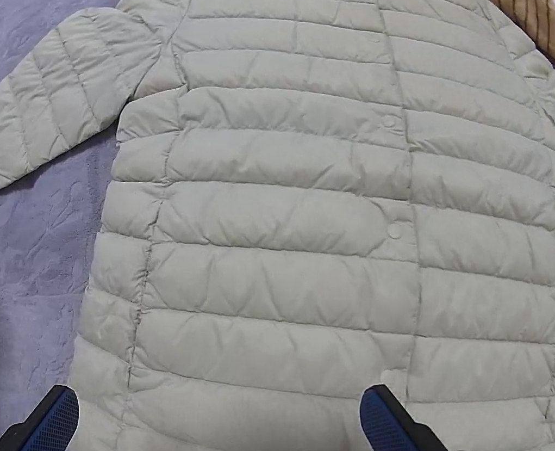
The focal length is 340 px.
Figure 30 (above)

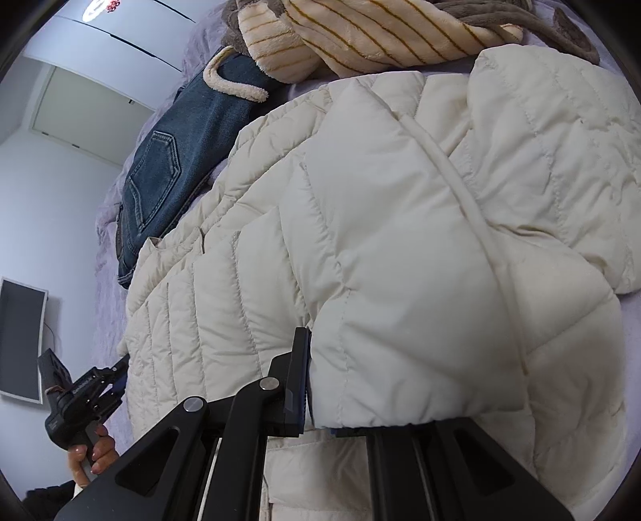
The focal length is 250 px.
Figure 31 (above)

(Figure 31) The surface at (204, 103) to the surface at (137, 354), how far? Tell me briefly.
Straight line: 311 mm.
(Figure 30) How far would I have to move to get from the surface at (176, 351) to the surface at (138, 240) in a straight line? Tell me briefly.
They're about 79 mm apart.
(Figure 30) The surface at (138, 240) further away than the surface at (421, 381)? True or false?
true
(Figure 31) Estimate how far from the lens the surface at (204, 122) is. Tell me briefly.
About 244 mm from the camera.
